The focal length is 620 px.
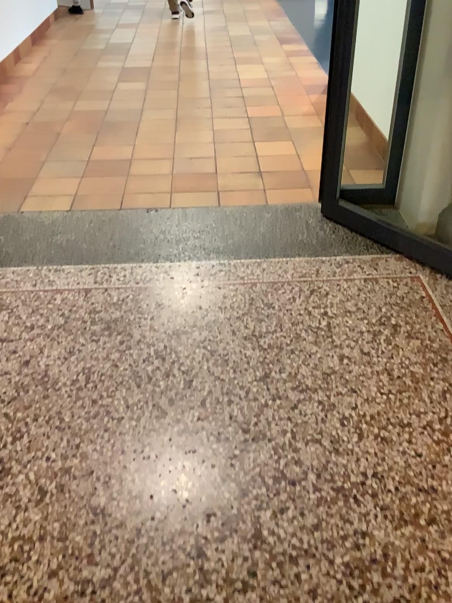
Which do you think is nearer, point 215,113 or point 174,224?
point 174,224

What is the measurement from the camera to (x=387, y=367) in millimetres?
2121

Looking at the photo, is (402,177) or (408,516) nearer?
(408,516)

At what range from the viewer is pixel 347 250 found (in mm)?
2766

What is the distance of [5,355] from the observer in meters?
2.20

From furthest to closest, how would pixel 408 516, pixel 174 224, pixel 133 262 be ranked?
pixel 174 224, pixel 133 262, pixel 408 516

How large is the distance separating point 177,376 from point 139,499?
1.65ft

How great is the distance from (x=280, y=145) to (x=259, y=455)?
2.50 metres

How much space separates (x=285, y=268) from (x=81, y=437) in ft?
3.84

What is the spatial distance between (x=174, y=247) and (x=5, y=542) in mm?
1510

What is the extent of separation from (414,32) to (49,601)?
94.8 inches

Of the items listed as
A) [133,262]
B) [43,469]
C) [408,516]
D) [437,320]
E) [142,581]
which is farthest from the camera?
[133,262]

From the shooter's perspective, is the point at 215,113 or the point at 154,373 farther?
the point at 215,113

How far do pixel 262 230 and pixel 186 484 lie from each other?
4.88 feet

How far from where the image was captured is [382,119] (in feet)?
11.7

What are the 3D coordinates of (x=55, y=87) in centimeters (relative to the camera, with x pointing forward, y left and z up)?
(495, 137, 172)

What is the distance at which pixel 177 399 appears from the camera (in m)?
2.01

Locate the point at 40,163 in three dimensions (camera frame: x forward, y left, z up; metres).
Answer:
(3.66, 1.09, 0.81)

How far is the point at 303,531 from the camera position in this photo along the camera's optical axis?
161 cm

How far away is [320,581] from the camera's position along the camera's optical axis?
4.91 ft

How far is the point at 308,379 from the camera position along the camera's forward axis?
2.08 m

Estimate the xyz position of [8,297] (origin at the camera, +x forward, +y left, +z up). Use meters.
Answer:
(2.50, 0.87, 0.02)

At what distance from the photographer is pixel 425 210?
281 cm
